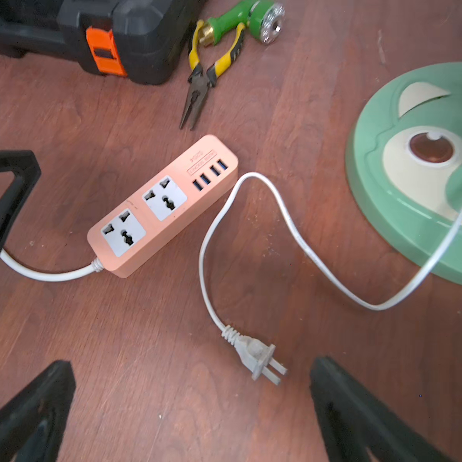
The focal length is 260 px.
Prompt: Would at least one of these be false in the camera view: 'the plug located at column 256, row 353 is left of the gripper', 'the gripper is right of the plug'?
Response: Yes

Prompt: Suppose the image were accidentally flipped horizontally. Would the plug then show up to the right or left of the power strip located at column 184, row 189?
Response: Left

